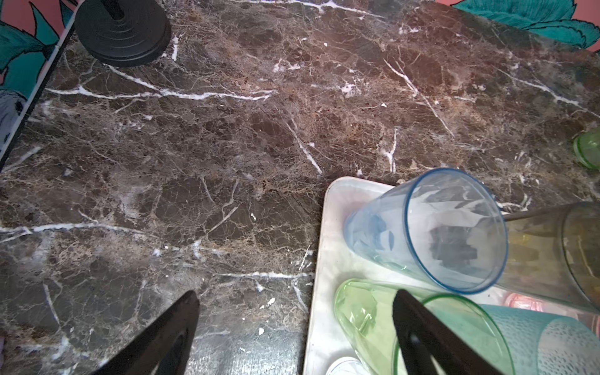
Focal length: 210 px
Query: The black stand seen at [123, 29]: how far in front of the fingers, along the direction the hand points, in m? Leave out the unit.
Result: 0.272
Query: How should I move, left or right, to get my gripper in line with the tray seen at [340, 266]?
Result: right
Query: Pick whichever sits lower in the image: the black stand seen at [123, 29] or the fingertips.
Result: the fingertips
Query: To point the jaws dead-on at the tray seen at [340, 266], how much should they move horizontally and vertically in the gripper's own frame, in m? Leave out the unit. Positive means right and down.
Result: 0.058, 0.122
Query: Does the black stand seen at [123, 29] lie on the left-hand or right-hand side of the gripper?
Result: left
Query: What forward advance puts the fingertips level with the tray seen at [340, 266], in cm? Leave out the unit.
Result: 13.0
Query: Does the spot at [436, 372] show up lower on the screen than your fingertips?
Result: yes
